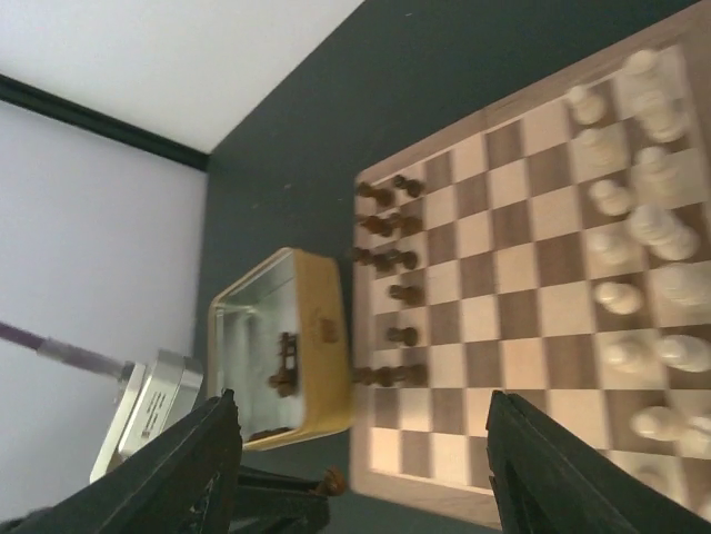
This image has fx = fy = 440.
1. How far from the camera would you say the board at pixel (509, 319) is? Reply in plain English.
The picture puts the board at pixel (509, 319) at a depth of 28.0 centimetres.
2. How far from the camera would you say the pale chessmen at pixel (620, 299) is? Reply in plain English.
The picture puts the pale chessmen at pixel (620, 299) at a depth of 22.0 centimetres.
3. teleop check: sideways distance from claw to the pale chessmen at pixel (620, 299)? Reply in plain English.
The arm's lateral step to align the jaws with the pale chessmen at pixel (620, 299) is 13.2 centimetres to the right.
